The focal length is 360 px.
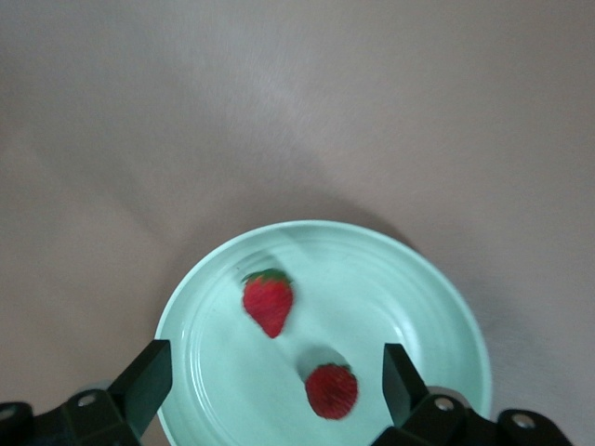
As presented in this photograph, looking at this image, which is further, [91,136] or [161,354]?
[91,136]

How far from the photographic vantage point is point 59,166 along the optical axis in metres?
0.236

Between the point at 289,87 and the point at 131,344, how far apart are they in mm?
201

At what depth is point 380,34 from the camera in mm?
207

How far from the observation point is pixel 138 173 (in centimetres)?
23.2

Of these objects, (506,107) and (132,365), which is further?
(506,107)

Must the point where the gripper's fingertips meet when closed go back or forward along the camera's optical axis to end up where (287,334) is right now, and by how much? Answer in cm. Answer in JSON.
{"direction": "forward", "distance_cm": 6.6}

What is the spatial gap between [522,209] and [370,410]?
0.156 m

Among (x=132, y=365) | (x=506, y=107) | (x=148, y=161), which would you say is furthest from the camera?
(x=148, y=161)

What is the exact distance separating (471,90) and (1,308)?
0.343 metres

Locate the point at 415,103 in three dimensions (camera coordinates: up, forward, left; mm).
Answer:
(72, 210, -67)

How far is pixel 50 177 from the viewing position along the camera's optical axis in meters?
0.238

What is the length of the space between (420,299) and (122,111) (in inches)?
8.61

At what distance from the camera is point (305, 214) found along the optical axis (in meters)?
0.225

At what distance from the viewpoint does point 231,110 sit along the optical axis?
0.724 feet

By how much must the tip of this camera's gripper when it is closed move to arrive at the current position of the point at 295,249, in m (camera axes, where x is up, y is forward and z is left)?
(0.049, 0.053, -0.007)

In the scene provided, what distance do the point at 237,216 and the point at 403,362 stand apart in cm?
13.7

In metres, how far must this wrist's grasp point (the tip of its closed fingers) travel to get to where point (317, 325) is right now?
0.067

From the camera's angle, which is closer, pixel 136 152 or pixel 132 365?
pixel 132 365

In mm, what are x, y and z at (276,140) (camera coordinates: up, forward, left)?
(53, 221, 15)

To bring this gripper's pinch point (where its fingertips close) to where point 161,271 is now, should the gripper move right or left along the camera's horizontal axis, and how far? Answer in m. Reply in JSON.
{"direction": "left", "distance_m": 0.082}

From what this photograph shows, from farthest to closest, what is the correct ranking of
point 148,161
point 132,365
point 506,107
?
point 148,161 → point 506,107 → point 132,365

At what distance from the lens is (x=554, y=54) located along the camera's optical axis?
200 mm

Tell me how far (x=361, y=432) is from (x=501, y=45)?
250 mm

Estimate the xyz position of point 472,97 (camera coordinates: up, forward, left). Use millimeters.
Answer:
(75, 207, -100)

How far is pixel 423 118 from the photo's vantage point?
0.211 m

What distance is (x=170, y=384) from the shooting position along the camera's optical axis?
152mm
